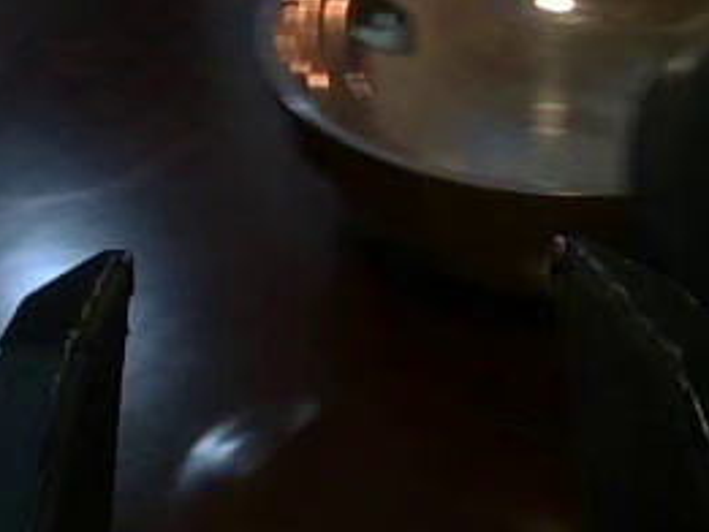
Input: how about the shiny steel bowl at (522,23), is it farther than 60 centimetres from the camera
Output: no
Input: Pixel (139,80) is how far from the camera? Measure in centimeters.
Output: 44.4 centimetres
Input: Quick one: depth of pixel (397,145)? Measure in centimeters.
Output: 34.3 centimetres
Input: Measure the straight-line distance from pixel (1,20) to the shiny steel bowl at (522,23). Measure in centimeters.
Output: 24.9 centimetres
Input: Please compare pixel (656,359) and pixel (6,61) and say which is nearer to the camera.
Output: pixel (656,359)
